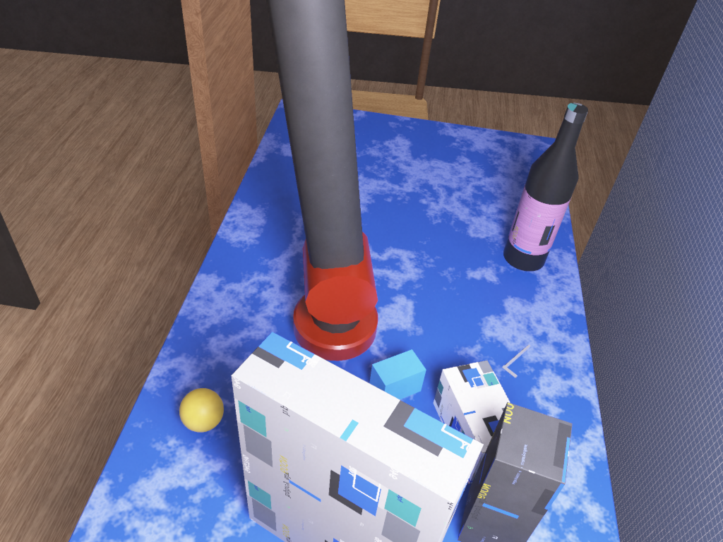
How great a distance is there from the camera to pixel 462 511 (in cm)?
76.7

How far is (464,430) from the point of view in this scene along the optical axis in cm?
77.9

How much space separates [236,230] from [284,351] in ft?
1.93

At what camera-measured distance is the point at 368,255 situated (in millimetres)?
864

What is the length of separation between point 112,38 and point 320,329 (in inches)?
112.14

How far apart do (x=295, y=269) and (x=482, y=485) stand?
0.52 meters

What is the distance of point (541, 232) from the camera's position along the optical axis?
1019 millimetres

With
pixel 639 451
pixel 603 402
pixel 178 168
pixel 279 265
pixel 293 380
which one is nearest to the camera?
pixel 293 380

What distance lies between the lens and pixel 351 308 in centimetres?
84.7

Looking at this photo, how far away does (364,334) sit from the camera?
91.0 cm

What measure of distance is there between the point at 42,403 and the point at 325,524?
144.6 cm

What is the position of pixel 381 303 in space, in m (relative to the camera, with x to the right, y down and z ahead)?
(0.033, 0.054, 1.004)

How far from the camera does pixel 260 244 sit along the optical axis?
1082mm

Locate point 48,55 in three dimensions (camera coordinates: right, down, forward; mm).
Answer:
(-1627, -1121, 3193)

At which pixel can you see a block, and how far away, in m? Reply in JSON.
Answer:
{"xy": [399, 375], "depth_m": 0.842}

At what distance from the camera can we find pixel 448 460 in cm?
49.0

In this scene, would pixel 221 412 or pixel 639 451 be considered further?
pixel 639 451

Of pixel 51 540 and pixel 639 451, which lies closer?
pixel 639 451

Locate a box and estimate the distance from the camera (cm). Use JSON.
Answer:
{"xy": [342, 454], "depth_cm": 51.3}
